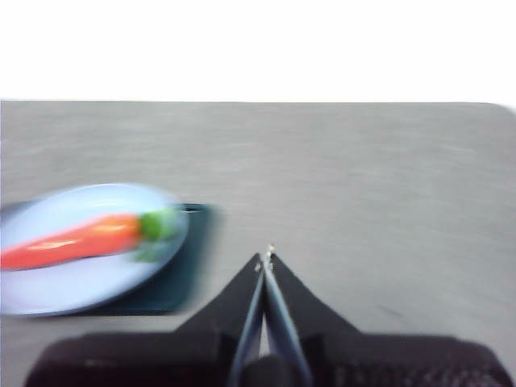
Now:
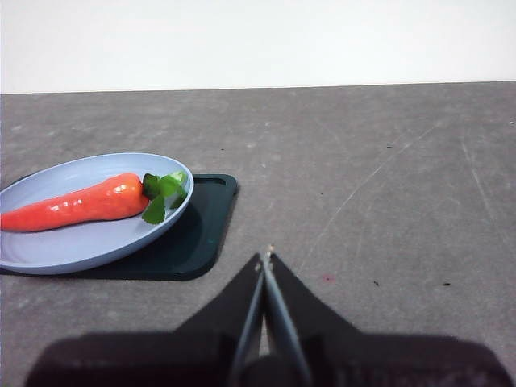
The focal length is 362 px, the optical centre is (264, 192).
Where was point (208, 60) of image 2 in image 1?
[190, 74]
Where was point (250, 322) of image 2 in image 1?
on the gripper
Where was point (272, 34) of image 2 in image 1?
[252, 53]
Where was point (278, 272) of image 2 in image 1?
on the gripper
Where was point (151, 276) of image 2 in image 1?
[145, 312]
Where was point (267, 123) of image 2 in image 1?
[247, 145]
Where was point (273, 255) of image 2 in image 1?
on the gripper
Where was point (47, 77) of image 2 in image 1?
[27, 86]
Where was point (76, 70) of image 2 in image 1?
[56, 80]
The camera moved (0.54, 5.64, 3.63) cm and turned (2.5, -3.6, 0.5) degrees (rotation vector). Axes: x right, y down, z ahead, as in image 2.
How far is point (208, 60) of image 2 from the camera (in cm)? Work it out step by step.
Same point in image 1: (190, 74)
Lens distortion: small
With the camera's turn undone = (190, 74) rotated by (-2.5, 3.6, -0.5) degrees = (213, 93)
Disparity in y = 93 − 60 = 33 px
Pixels from centre = 93 − 192 = -99 px
Depth = (focal length × move down − pixels from centre × move ahead) / disparity = (362 × 5.64 − (-99) × 3.63) / 33 = (2041.68 − (-359.37)) / 33 = 2401.05 / 33 = 72.8 cm
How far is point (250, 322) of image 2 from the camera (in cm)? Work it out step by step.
Same point in image 1: it moves with the camera, so can't triangulate
Depth ≈ 9.1 cm
